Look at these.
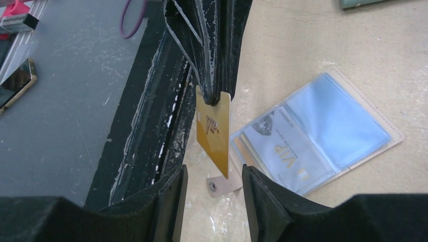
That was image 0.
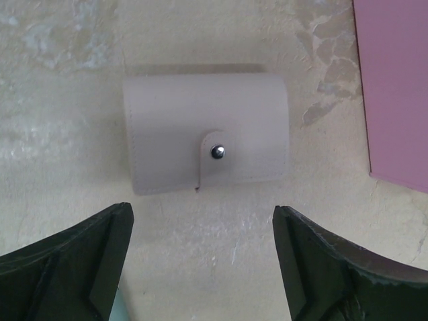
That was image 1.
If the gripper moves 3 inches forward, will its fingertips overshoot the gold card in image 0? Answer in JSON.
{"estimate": true}
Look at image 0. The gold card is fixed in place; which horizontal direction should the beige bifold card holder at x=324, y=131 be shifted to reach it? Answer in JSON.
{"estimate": "left"}
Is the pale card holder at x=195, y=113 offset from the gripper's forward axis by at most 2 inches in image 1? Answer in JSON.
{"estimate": true}
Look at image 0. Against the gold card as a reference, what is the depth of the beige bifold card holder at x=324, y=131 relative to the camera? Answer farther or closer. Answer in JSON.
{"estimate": "farther"}
